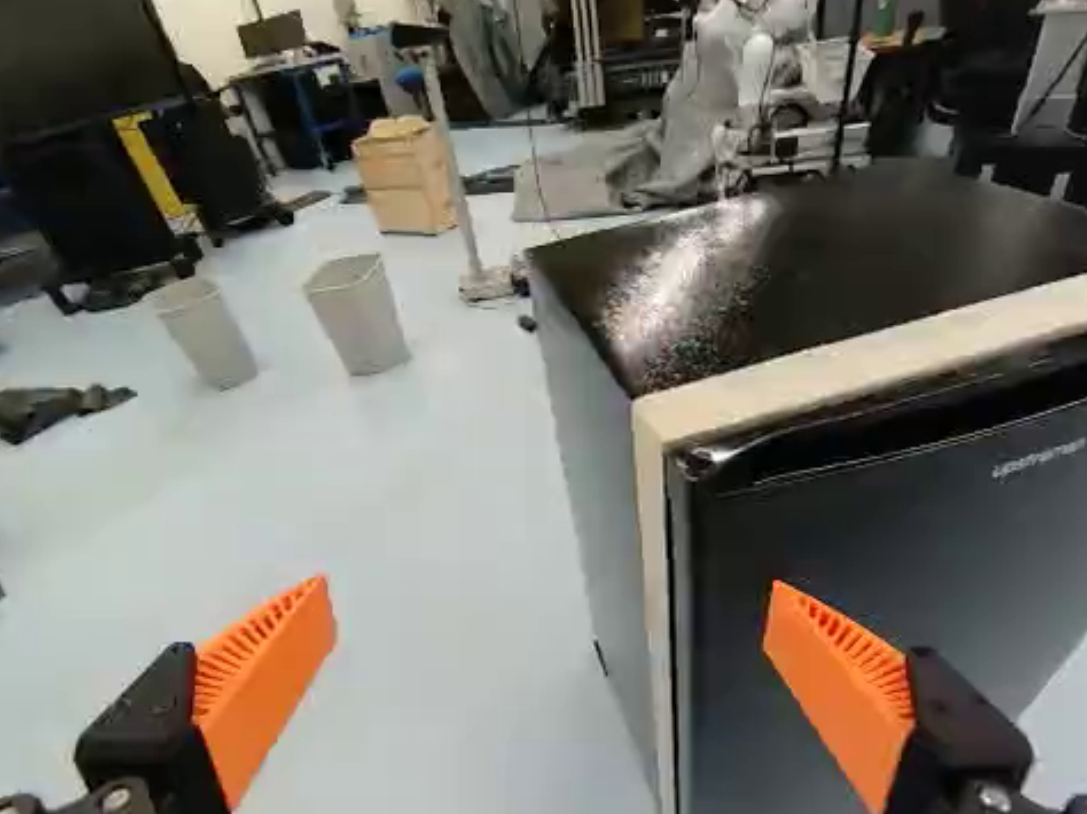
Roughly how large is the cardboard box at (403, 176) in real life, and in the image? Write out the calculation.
Physical span ~ 53.9 cm
Edges: (364, 181), (448, 171)
Span in the image = sqrt((448 - 364)**2 + (181 - 171)**2) = 85 px
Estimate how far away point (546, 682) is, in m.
1.073
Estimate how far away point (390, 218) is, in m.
3.521
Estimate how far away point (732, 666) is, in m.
0.423
